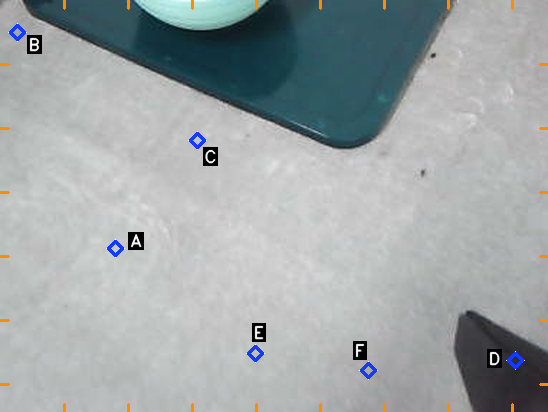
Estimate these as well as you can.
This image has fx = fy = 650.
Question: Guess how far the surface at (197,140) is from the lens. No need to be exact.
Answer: 391 mm

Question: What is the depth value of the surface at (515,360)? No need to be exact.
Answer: 105 mm

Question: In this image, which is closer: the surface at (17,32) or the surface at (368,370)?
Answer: the surface at (368,370)

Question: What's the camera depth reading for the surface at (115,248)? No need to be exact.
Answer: 359 mm

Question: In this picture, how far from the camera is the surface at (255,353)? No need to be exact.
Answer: 335 mm

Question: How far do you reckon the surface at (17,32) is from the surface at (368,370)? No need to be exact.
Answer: 313 mm

